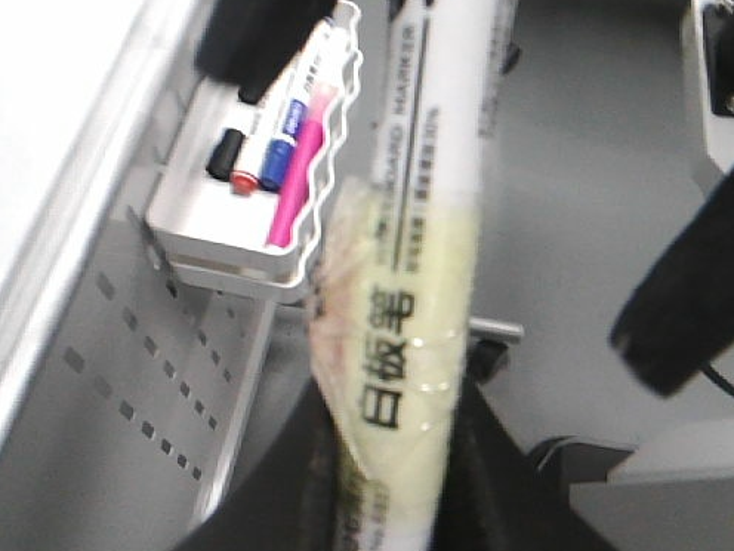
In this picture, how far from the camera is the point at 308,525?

Somewhere near 76 millimetres.

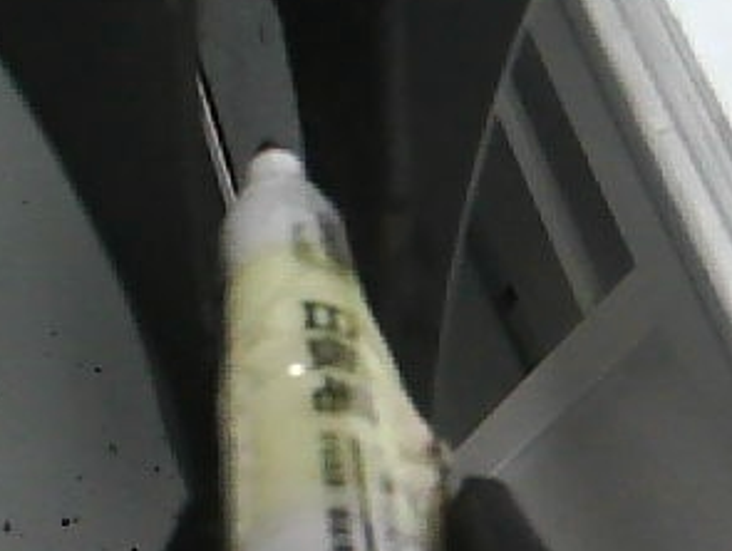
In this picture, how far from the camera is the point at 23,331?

Somewhere near 1195 millimetres.

